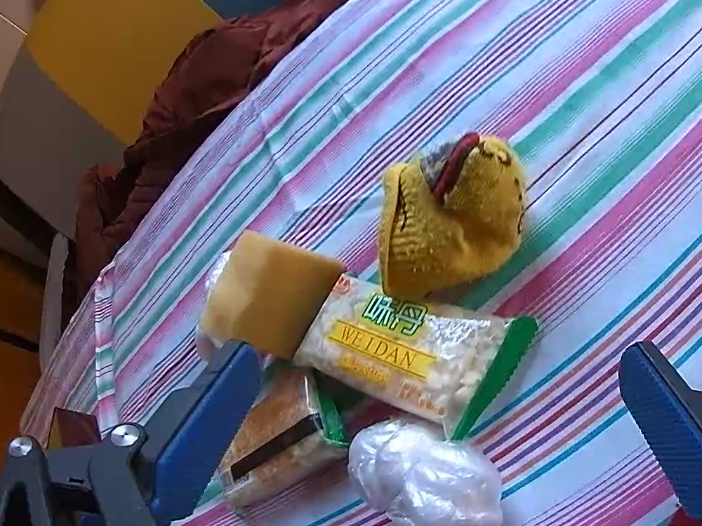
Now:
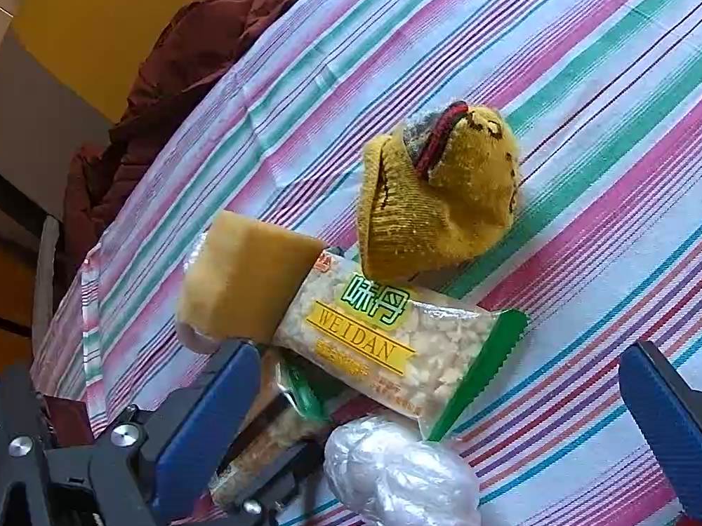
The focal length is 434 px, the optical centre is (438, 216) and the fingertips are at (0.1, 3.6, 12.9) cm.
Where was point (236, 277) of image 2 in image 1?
[259, 292]
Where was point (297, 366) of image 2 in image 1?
[321, 384]
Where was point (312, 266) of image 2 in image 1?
[332, 288]
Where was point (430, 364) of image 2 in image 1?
[451, 368]
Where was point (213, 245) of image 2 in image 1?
[237, 264]
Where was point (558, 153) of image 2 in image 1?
[561, 180]
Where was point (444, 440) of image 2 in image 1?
[467, 439]
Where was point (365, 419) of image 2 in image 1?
[388, 422]
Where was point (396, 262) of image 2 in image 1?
[414, 280]
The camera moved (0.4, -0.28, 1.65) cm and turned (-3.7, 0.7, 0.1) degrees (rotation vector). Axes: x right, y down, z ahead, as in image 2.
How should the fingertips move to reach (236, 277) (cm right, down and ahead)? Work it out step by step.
Same point in image 1: (259, 292)
Lens distortion: too large to triangulate
Depth by eye ≈ 18.0 cm
Right of the camera ≈ -9.2 cm
Down from the camera ≈ 2.7 cm
Offset = (right, down, depth) - fingertips = (-9.2, 2.7, 18.0) - (0.1, 3.6, 12.9) = (-9.3, -0.9, 5.1) cm
Would closing now pinch that exact spot? no
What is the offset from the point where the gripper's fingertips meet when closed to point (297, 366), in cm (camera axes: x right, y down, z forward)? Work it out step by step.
Same point in image 1: (321, 384)
Lens distortion: too large to triangulate
Depth by eye ≈ 19.8 cm
Right of the camera ≈ -6.9 cm
Down from the camera ≈ 7.4 cm
Offset = (right, down, depth) - fingertips = (-6.9, 7.4, 19.8) - (0.1, 3.6, 12.9) = (-7.0, 3.8, 6.9) cm
Would closing now pinch that exact spot? no
